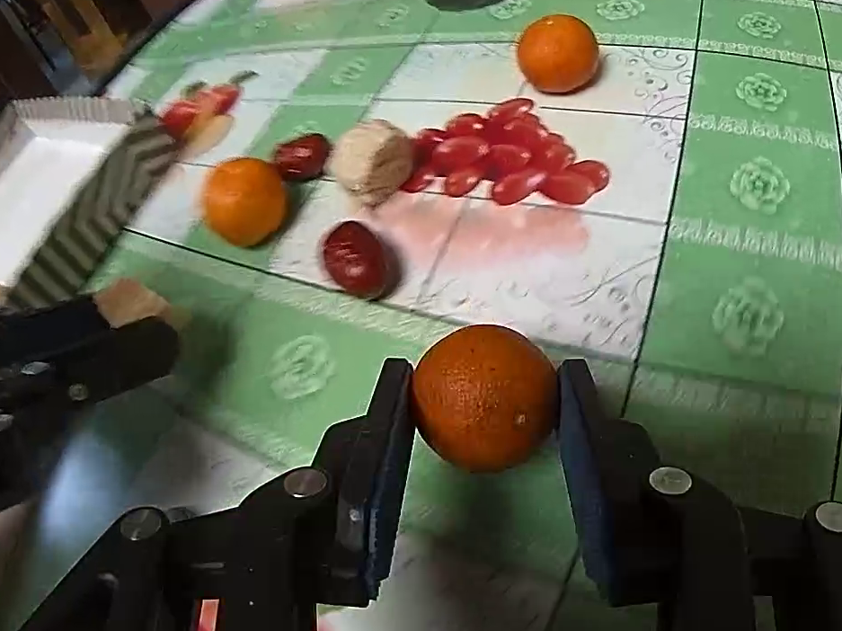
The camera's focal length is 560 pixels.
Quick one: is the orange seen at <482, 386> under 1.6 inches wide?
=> yes
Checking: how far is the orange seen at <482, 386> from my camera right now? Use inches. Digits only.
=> 4.1
